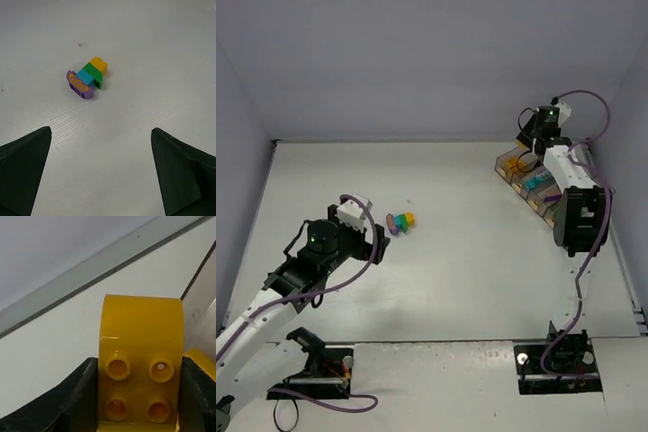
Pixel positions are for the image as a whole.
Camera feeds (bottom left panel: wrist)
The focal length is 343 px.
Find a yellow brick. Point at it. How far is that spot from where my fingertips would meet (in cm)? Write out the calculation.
Where the fingertips would meet: pixel (137, 364), depth ≈ 14.9 cm
Yellow brick: pixel (140, 362), depth ≈ 12.8 cm
Ahead = object depth − fingertip depth = 12.8 − 14.9 = -2.1 cm
Right of the fingertips ≈ 0.1 cm
Down from the fingertips ≈ -0.4 cm
Total distance = √(ahead² + right² + down²) = √((-2.1)² + 0.1² + (-0.4)²) = 2.1 cm
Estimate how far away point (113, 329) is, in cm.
12.9
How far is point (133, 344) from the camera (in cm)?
12.7
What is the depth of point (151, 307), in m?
0.134
